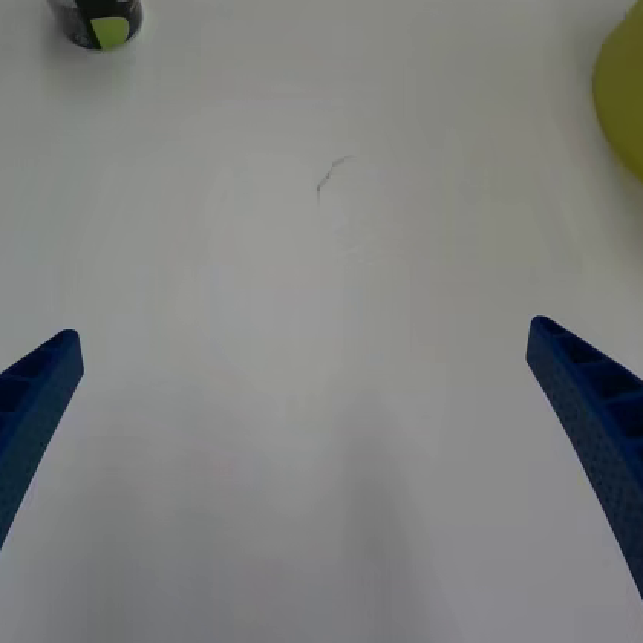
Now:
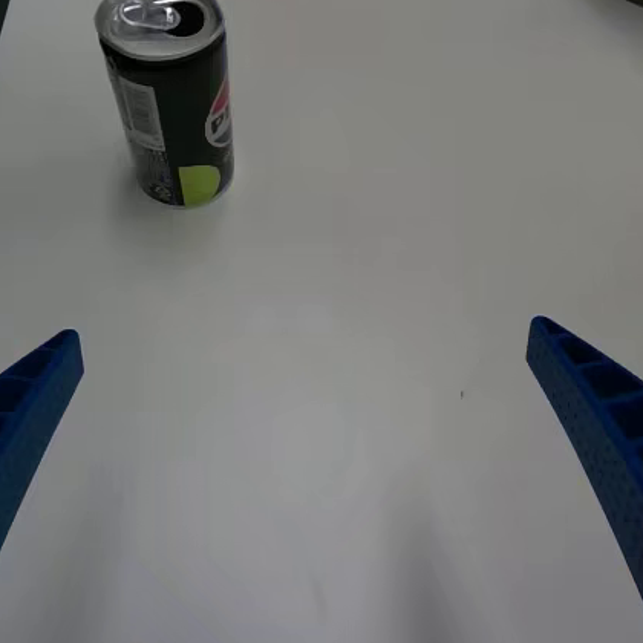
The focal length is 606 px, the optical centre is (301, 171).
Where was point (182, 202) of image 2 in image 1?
[100, 47]
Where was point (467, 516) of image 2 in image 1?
[314, 267]
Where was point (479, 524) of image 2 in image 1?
[322, 271]
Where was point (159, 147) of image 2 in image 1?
[71, 4]
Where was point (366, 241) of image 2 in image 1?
[252, 73]
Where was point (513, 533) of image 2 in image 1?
[345, 276]
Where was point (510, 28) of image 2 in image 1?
out of view
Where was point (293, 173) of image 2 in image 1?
[192, 18]
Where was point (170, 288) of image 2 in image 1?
[94, 117]
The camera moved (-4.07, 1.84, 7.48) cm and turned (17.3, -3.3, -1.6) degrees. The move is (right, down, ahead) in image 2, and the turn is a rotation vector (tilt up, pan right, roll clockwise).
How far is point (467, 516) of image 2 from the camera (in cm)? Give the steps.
Match in image 1: (314, 267)
Lens distortion: small
Corrected for the turn = (314, 267) rotated by (-17.3, 3.3, 1.6) degrees = (347, 472)
Parallax in x = 347 − 467 = -120 px
Pixels from centre = 347 − 301 = 46 px
Depth = (focal length × move right − pixels from centre × move ahead) / parallax = (606 × (-4.07) − 46 × 7.48) / (-120) = (-2466.42 − 344.08) / (-120) = -2810.5 / (-120) = 23.4 cm
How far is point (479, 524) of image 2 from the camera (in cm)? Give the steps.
Match in image 1: (322, 271)
Lens distortion: small
Corrected for the turn = (322, 271) rotated by (-17.3, 3.3, 1.6) degrees = (355, 477)
Parallax in x = 355 − 479 = -124 px
Pixels from centre = 355 − 301 = 54 px
Depth = (focal length × move right − pixels from centre × move ahead) / parallax = (606 × (-4.07) − 54 × 7.48) / (-124) = (-2466.42 − 403.92) / (-124) = -2870.34 / (-124) = 23.1 cm
